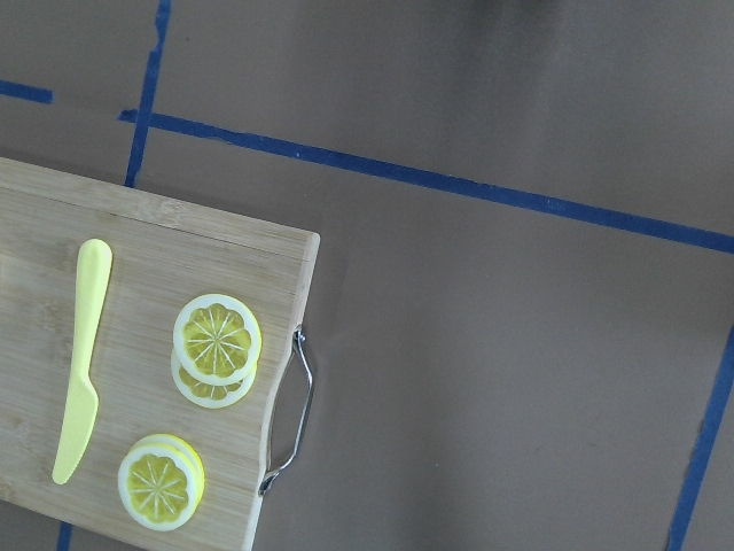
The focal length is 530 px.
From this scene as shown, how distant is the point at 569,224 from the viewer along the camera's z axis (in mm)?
325

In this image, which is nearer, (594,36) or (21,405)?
(594,36)

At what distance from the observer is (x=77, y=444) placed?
0.365 metres

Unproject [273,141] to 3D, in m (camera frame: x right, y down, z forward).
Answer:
(-0.063, -0.087, 0.350)

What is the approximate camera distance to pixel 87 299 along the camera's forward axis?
35.2 centimetres

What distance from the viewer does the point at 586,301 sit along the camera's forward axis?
0.326m

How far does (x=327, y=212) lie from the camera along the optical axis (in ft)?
1.140

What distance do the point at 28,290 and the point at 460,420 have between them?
0.308m

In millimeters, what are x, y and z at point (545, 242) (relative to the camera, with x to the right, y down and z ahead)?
(109, -19, 328)

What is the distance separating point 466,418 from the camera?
1.123 feet

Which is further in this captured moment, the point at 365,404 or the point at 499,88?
the point at 365,404

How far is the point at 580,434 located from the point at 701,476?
0.075 m

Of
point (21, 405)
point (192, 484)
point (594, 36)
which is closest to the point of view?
point (594, 36)

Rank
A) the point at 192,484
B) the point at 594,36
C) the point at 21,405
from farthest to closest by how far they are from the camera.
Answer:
the point at 21,405
the point at 192,484
the point at 594,36

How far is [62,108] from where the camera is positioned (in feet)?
1.222

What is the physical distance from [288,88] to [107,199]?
0.142 metres

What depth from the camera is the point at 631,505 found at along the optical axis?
12.99 inches

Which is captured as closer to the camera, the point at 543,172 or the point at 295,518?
the point at 543,172

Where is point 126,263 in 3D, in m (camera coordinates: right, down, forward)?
(-0.161, -0.007, 0.354)

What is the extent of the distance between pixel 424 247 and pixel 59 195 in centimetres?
25.0

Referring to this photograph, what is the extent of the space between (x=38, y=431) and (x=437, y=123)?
0.346 m

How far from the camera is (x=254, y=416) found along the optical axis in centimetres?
34.7
